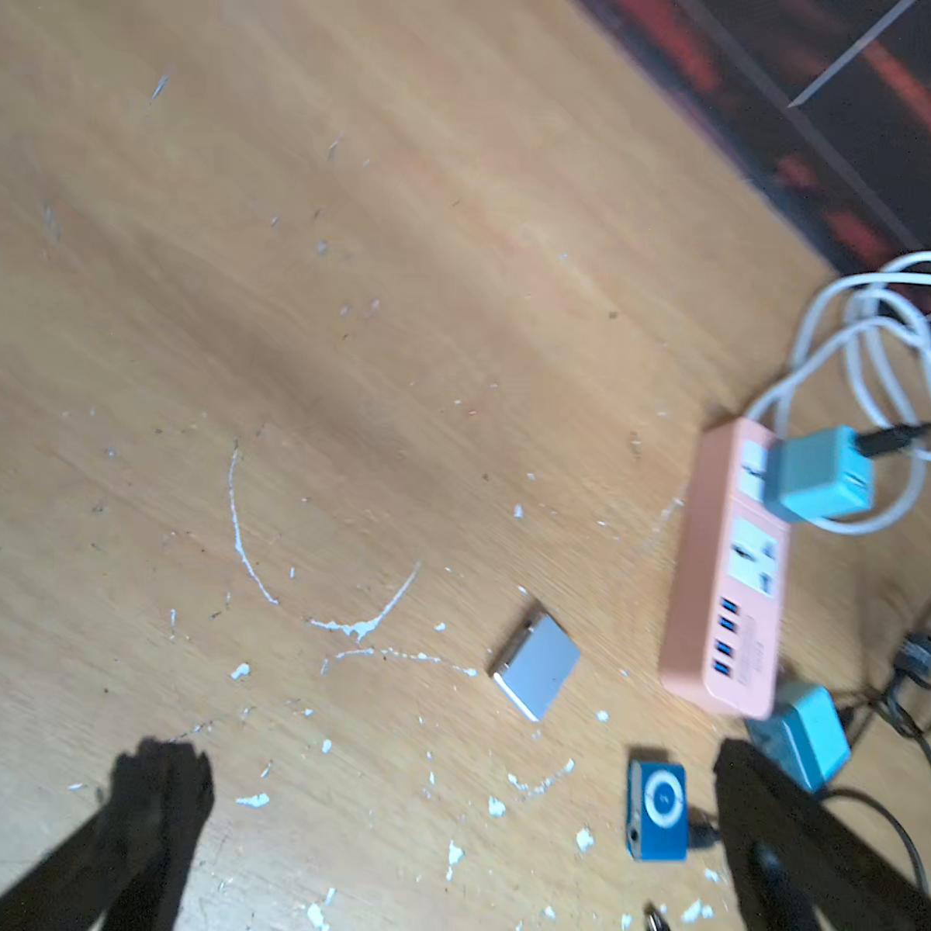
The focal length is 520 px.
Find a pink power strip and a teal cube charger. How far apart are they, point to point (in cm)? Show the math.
Pink power strip: pixel (718, 654), depth ~ 26.8 cm
Teal cube charger: pixel (816, 482), depth ~ 28.0 cm
Gap in the image plane ~ 10.1 cm
Depth gap = 28.0 - 26.8 = 1.2 cm
Total distance = sqrt(gap in the image plane**2 + depth gap**2) = sqrt(10.1**2 + 1.2**2) = 10.2 cm
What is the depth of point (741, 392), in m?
0.363
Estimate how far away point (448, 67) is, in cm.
33.2
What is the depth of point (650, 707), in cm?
28.1
